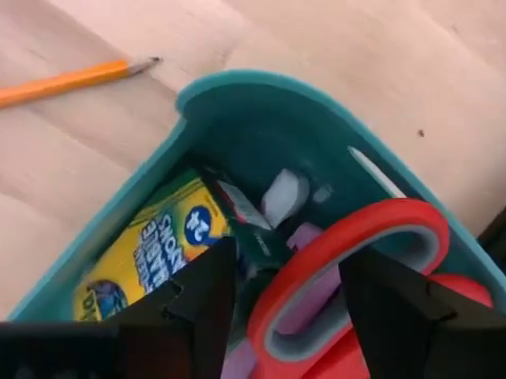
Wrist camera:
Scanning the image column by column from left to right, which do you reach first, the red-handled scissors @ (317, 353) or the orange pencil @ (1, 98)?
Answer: the orange pencil
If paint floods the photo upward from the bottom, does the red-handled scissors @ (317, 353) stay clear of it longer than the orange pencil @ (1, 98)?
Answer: no
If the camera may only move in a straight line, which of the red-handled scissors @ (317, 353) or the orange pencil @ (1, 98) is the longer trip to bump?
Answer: the orange pencil
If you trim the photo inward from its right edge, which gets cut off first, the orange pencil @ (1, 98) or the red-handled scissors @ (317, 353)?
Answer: the red-handled scissors
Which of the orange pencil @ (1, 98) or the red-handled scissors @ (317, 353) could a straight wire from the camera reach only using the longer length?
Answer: the orange pencil
